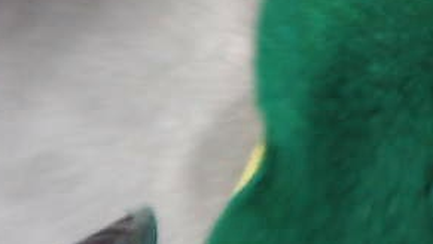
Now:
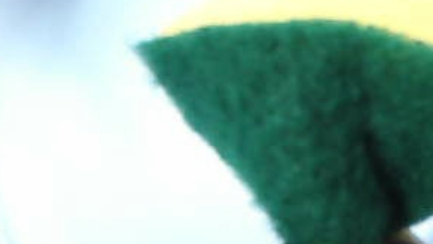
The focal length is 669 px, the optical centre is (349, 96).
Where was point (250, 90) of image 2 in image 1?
moved
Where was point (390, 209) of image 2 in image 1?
moved
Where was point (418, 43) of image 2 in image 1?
moved
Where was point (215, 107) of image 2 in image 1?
moved
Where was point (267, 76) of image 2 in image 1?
moved
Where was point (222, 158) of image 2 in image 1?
moved
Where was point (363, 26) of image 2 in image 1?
moved
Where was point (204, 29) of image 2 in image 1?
moved
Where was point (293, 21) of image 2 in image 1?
moved
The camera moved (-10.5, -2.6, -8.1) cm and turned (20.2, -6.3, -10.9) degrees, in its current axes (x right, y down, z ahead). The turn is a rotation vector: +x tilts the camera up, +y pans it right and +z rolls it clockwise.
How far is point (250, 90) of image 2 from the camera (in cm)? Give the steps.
Match in image 1: it moved, so can't triangulate
Estimated depth ≈ 10.2 cm
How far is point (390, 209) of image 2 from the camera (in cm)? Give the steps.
Match in image 1: it moved, so can't triangulate
Estimated depth ≈ 11.2 cm
